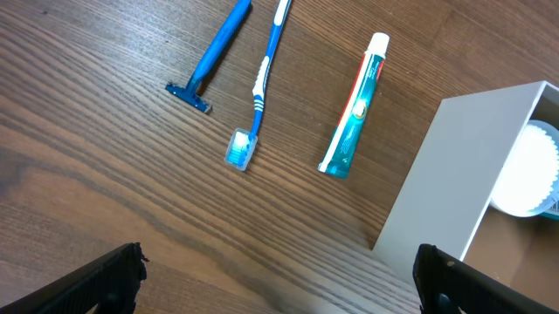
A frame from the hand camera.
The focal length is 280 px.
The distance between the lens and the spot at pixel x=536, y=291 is 33.9 cm.
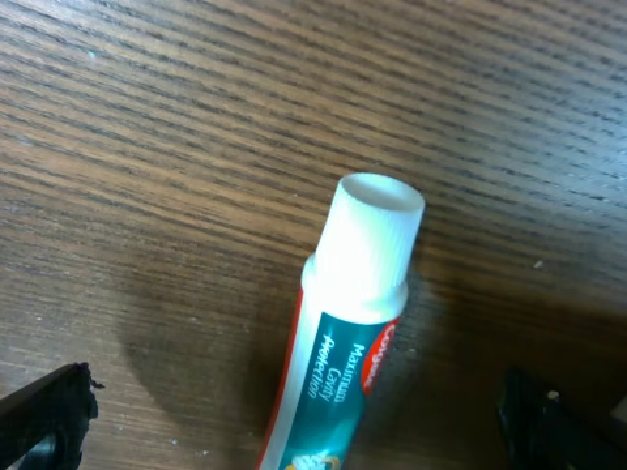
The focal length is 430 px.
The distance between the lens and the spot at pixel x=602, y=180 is 9.5 cm.
